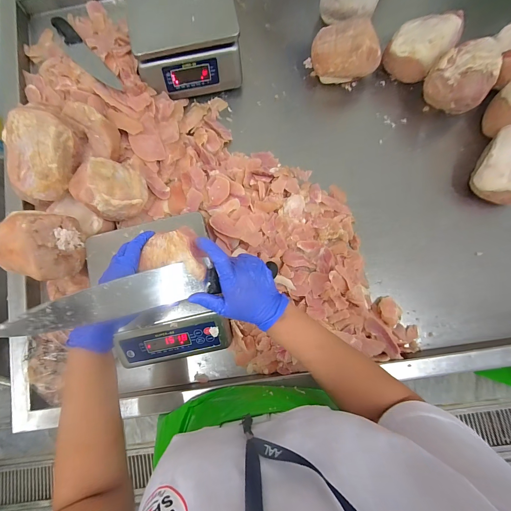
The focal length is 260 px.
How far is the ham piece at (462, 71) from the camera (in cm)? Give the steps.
Opposite edges: (495, 39), (436, 109)
True size ≈ 19.7 cm
Size in the image = √((495 − 436)² + (109 − 39)²) = 92 px
Depth = focal length × true size / size in the image = 260 × 19.7 / 92 = 55.7 cm
